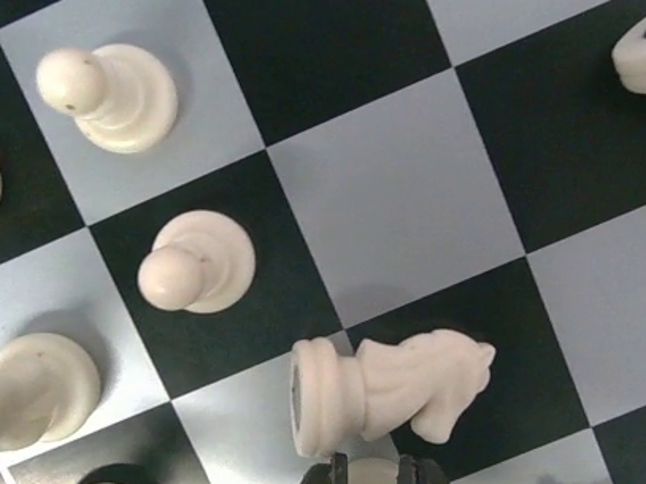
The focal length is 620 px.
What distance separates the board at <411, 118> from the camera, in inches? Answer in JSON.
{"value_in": 3.8}

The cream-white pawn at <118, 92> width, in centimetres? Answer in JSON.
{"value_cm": 1.5}

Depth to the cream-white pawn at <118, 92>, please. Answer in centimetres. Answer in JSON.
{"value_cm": 8.2}

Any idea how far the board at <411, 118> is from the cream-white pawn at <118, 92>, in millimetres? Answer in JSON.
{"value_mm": 43}

